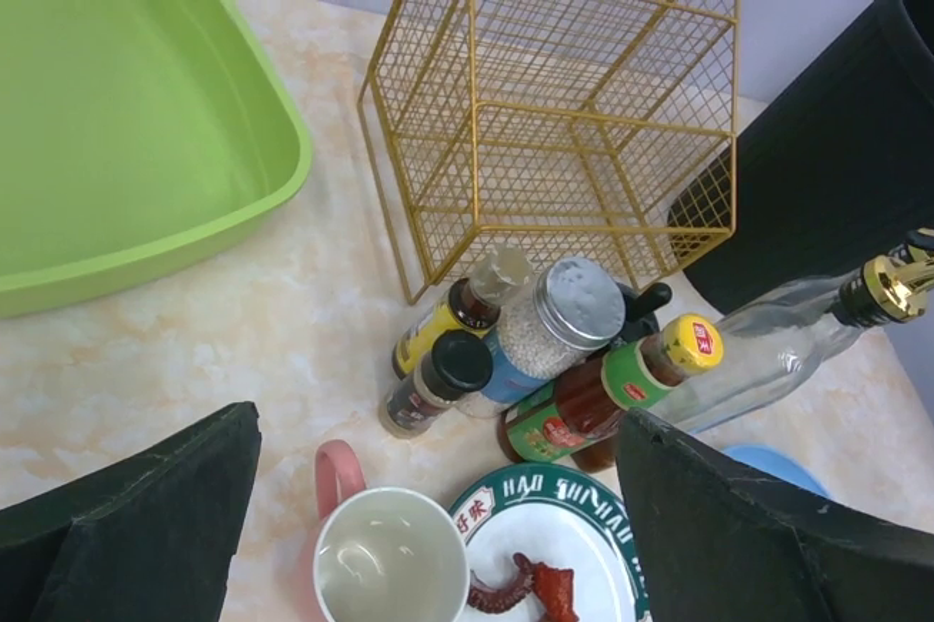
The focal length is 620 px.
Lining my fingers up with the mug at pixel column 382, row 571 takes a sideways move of 1.2 inches left.
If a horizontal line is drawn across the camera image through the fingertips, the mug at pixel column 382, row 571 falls below it.
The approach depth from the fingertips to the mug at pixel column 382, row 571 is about 2.3 inches.
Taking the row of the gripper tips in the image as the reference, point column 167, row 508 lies below it.
